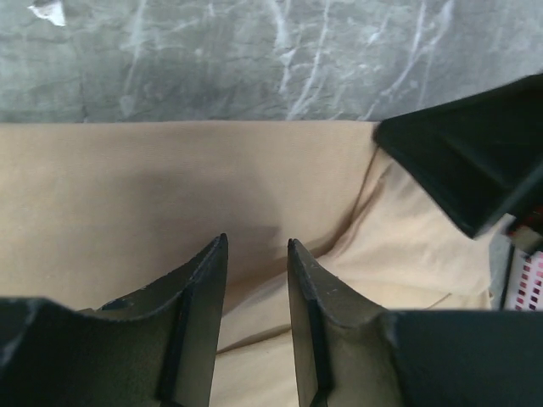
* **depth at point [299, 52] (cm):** 16
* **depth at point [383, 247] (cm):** 22
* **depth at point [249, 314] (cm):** 18
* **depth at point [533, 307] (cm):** 37
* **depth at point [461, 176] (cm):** 15
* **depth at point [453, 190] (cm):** 15
